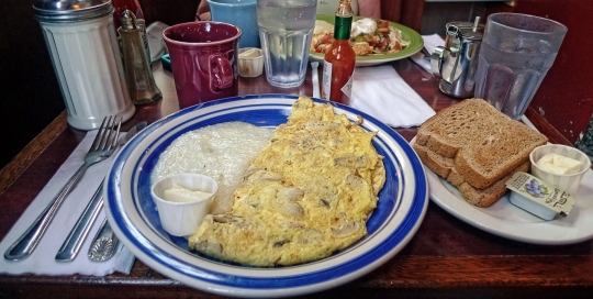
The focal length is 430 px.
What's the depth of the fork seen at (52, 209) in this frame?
33.8 cm
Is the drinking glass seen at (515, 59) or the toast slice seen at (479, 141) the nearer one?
the toast slice
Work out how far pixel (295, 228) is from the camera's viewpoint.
30.5 cm
